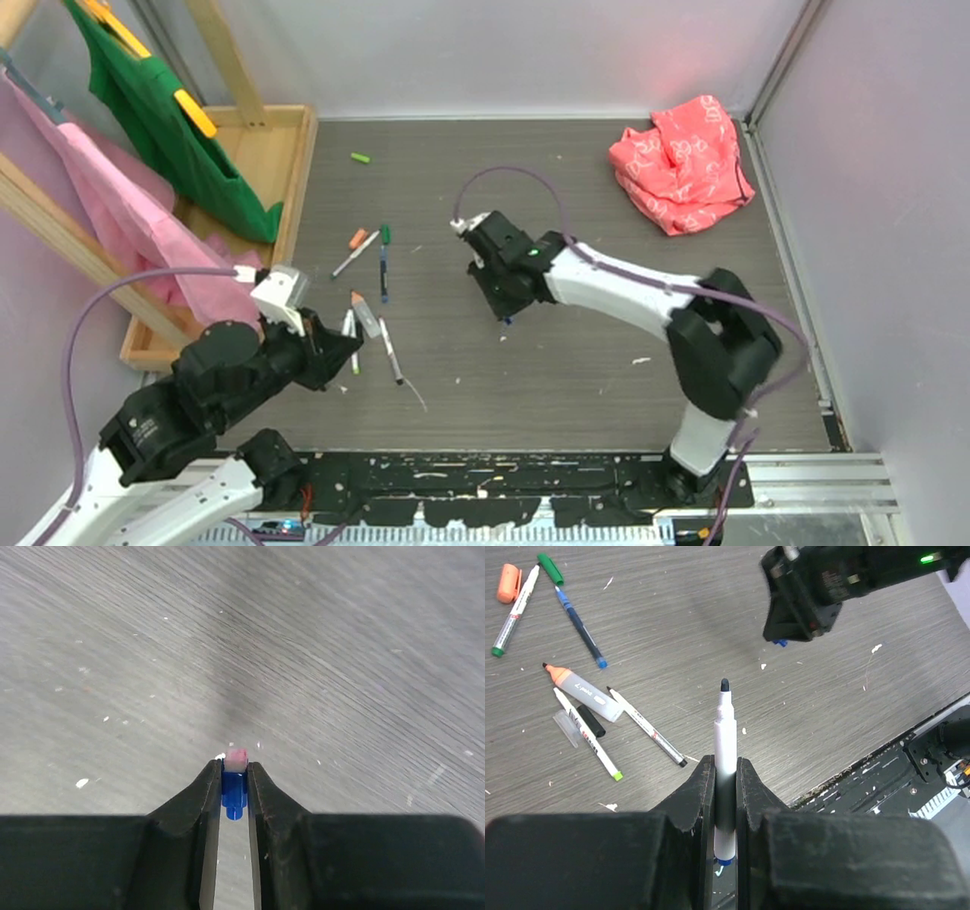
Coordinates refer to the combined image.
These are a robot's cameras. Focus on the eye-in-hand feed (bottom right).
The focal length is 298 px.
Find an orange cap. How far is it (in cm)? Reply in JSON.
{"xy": [508, 582], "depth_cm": 33.5}
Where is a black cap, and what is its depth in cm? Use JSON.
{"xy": [591, 720], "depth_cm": 34.0}
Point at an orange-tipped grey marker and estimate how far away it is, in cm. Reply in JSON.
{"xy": [588, 689], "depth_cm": 34.0}
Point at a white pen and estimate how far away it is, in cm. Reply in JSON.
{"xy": [516, 610], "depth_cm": 34.1}
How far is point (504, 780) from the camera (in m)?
0.305
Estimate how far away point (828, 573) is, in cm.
26.5
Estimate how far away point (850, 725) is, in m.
0.466
